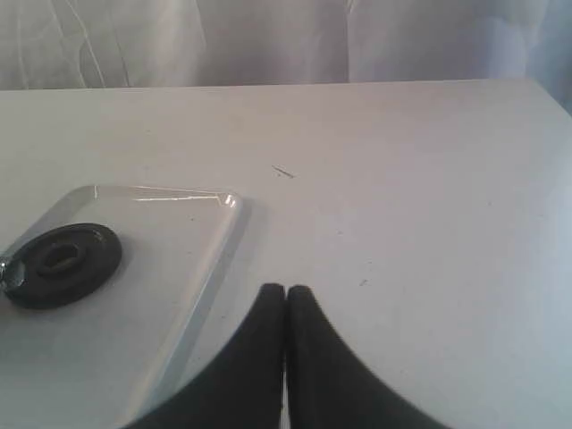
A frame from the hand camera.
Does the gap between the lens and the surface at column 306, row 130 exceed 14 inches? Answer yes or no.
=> Yes
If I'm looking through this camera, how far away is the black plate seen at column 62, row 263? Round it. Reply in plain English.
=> 15 inches or so.
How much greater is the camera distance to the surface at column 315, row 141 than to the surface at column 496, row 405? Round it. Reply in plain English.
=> 12 inches farther.
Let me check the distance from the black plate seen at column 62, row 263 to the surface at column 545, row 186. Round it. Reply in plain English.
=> About 18 inches, straight-line.
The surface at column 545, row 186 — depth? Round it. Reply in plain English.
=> Looks like 17 inches.
